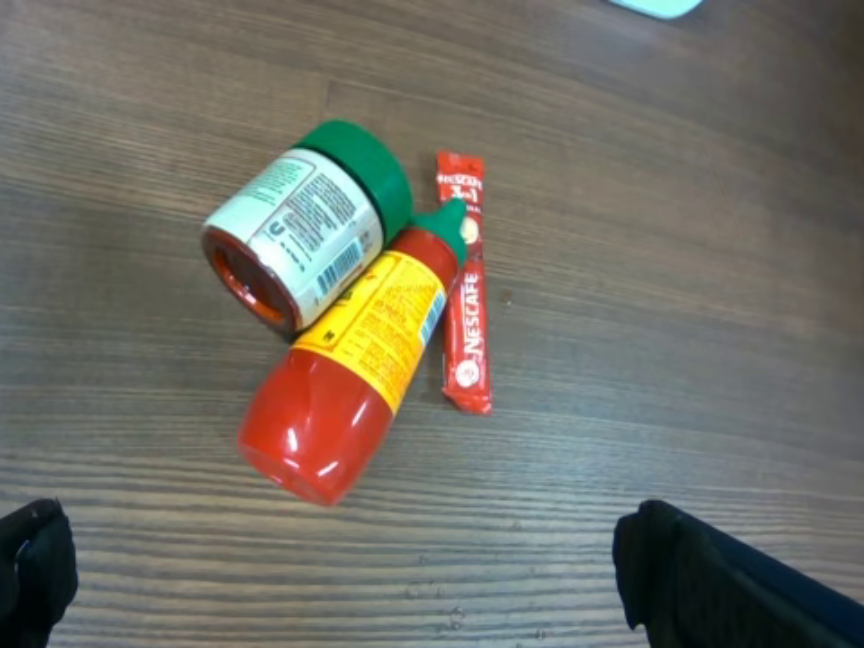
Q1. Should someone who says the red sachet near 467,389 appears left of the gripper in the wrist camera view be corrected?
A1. yes

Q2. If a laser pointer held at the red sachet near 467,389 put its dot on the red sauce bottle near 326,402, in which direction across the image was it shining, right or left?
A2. left

